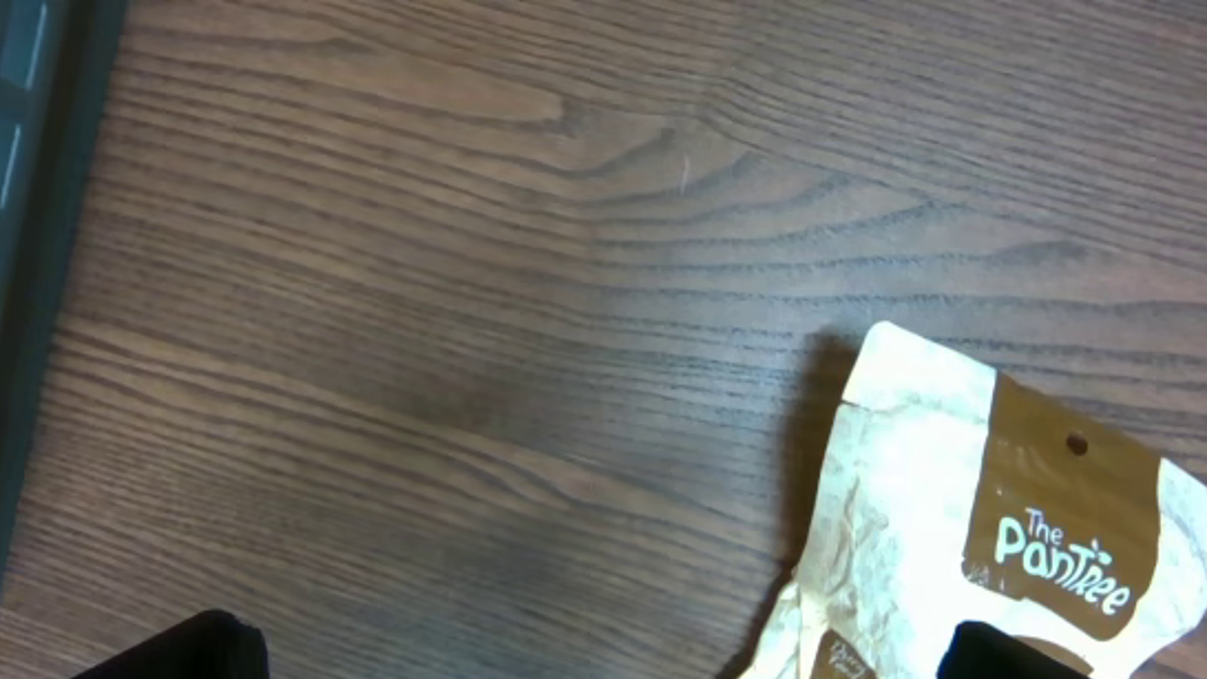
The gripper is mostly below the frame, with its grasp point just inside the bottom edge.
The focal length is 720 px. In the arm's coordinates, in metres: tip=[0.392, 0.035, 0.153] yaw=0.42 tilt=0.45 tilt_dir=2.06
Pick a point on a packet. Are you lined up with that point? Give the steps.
Packet: pixel (1004, 518)
Spot straight below the gripper: (604, 493)
Error right in the image: about 0.115 m
Error up in the image: about 0.001 m
Image right, in the arm's axes = (cos(yaw), sin(yaw)) = (cos(0.42), sin(0.42)) = (0.913, 0.408)
Image up, in the arm's axes = (-sin(yaw), cos(yaw)) = (-0.408, 0.913)
Move = error right * image right + error up * image up = 0.115 * (0.913, 0.408) + 0.001 * (-0.408, 0.913) = (0.105, 0.048) m
Goal = tip + move = (0.392, 0.035) + (0.105, 0.048) = (0.497, 0.083) m
Distance to move = sqrt(0.105^2 + 0.048^2) = 0.115 m
Lined up (within 0.02 m)? 0.115 >= 0.02, so no
